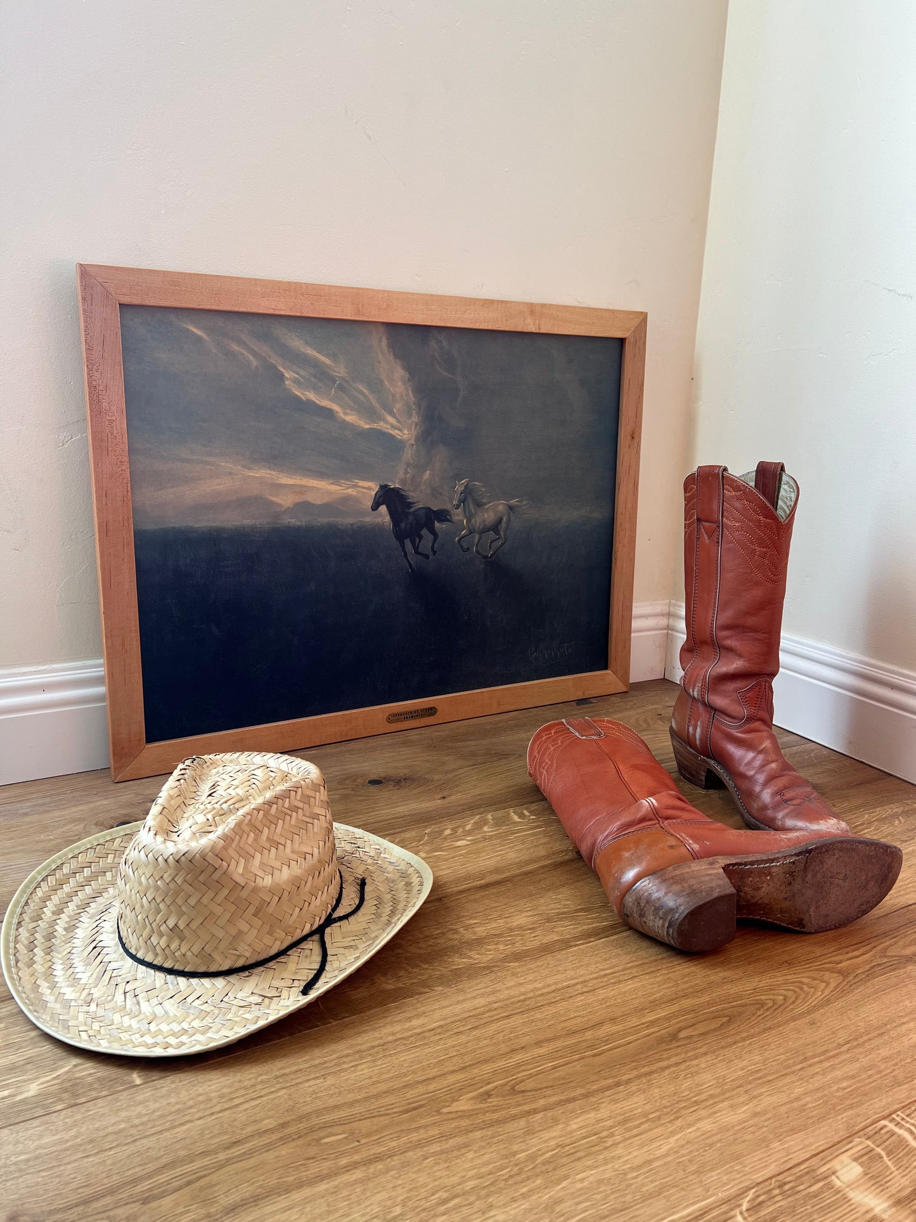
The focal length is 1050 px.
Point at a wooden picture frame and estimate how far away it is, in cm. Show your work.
Pixel: (350, 308)
Endpoints: (97, 508), (634, 479)
Apparent size = sqrt((634 - 97)^2 + (508 - 479)^2) = 538 px
Actual size ≈ 60.3 cm
Depth = focal length * actual size / apparent size = 1050 * 60.3 / 538 = 117.7 cm
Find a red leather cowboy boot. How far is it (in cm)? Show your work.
Pixel: (740, 645)
Endpoints: (726, 469), (751, 825)
Apparent size = sqrt((751 - 726)^2 + (825 - 469)^2) = 357 px
Actual size ≈ 37.6 cm
Depth = focal length * actual size / apparent size = 1050 * 37.6 / 357 = 110.6 cm
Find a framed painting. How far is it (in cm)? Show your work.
Pixel: (352, 510)
Endpoints: (98, 524), (635, 490)
Apparent size = sqrt((635 - 98)^2 + (524 - 490)^2) = 538 px
Actual size ≈ 63.8 cm
Depth = focal length * actual size / apparent size = 1050 * 63.8 / 538 = 124.5 cm
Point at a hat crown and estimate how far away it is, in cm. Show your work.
Pixel: (230, 864)
Endpoints: (139, 957), (317, 771)
Apparent size = sqrt((317 - 139)^2 + (957 - 771)^2) = 257 px
Actual size ≈ 19.7 cm
Depth = focal length * actual size / apparent size = 1050 * 19.7 / 257 = 80.5 cm
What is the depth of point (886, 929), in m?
0.922
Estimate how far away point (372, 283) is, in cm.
123.8
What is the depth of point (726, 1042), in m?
0.803
